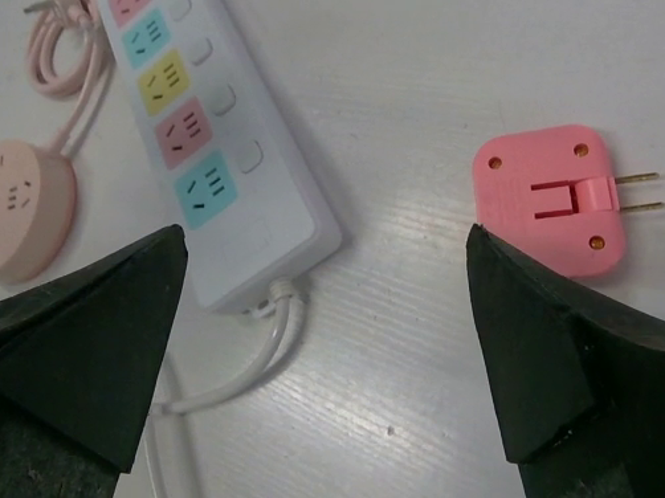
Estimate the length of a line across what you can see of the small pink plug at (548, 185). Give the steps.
Actual size ≈ 6.8 cm
Edges: (487, 143), (625, 237)
Apparent size = √((625 - 487)² + (237 - 143)²) = 167 px
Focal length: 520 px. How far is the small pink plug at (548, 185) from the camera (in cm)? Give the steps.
Distance = focal length × actual size / apparent size = 520 × 6.8 / 167 = 21.2 cm
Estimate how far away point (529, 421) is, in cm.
9.8
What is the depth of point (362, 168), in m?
0.277
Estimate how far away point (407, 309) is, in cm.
24.6
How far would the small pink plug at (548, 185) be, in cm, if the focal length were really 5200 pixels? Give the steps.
Distance = focal length × actual size / apparent size = 5200 × 6.8 / 167 = 211.7 cm
